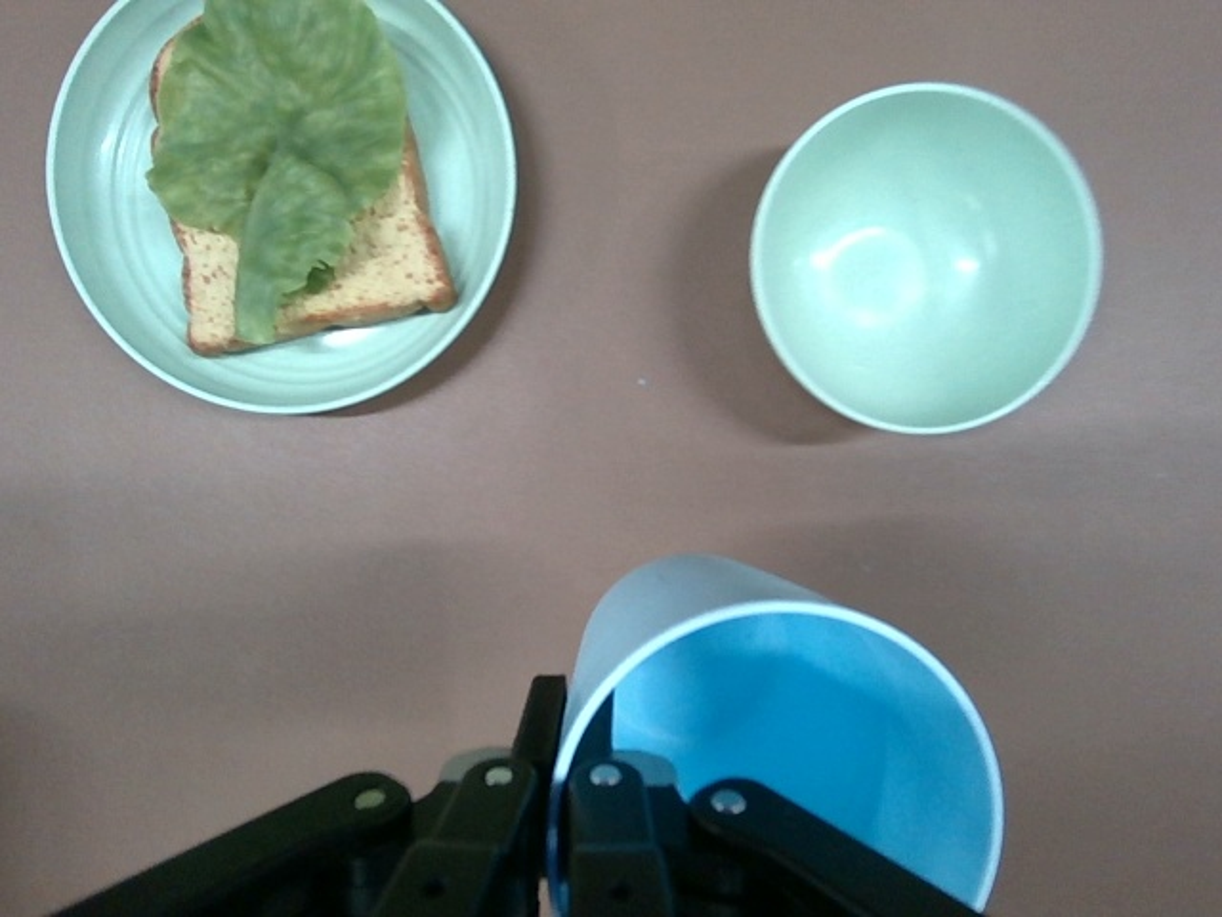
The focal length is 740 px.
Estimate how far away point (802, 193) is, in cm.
30.7
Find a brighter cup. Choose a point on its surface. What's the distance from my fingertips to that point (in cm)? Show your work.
Where the fingertips would meet: at (570, 746), depth ≈ 16.4 cm
Brighter cup: at (739, 677), depth ≈ 20.1 cm
Ahead = object depth − fingertip depth = 20.1 − 16.4 = 3.7 cm
Right of the fingertips ≈ 4.4 cm
Down from the fingertips ≈ -0.5 cm
Distance = √(ahead² + right² + down²) = √(3.7² + 4.4² + (-0.5)²) = 5.8 cm
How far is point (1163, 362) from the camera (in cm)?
34.2
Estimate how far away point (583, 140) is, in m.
0.336
